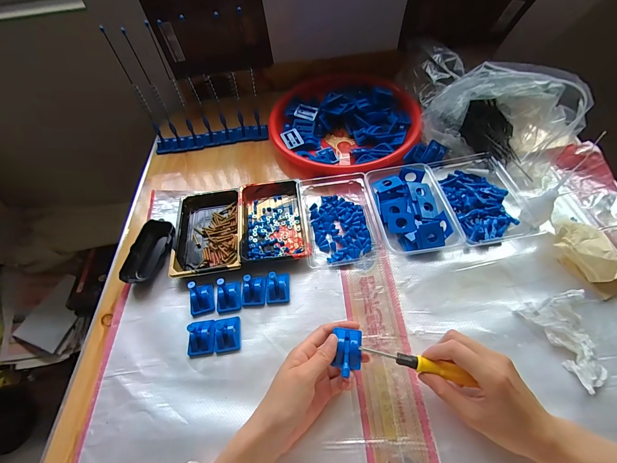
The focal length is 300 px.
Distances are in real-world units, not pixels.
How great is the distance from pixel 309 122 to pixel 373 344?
456 mm

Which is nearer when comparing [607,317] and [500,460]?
[500,460]

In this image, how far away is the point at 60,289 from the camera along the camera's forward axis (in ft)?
3.147

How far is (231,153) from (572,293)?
0.609m

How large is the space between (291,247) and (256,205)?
0.115 metres

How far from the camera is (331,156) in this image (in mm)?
576

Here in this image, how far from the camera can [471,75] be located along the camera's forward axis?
0.537 m

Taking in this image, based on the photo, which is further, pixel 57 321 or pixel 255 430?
pixel 57 321

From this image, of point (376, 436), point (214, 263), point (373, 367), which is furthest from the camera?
point (214, 263)

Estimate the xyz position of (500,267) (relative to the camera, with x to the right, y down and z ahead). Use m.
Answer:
(0.276, 0.051, 0.428)

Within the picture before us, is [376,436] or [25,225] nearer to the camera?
[376,436]

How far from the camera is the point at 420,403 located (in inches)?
13.62

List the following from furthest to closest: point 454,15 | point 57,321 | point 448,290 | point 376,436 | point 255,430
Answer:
point 57,321
point 454,15
point 448,290
point 376,436
point 255,430

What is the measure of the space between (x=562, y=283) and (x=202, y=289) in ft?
1.660

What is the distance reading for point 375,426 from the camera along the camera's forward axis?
1.106ft

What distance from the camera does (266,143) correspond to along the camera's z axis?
0.637 metres

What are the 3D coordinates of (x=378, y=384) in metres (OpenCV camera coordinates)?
(0.084, 0.185, 0.361)

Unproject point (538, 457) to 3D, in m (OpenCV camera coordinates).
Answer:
(0.220, 0.217, 0.286)

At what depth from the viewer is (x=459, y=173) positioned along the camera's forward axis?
524mm

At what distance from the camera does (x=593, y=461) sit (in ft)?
0.907

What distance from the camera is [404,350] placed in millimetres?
379

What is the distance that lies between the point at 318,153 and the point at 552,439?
517mm

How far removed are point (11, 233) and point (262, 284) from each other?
978 millimetres
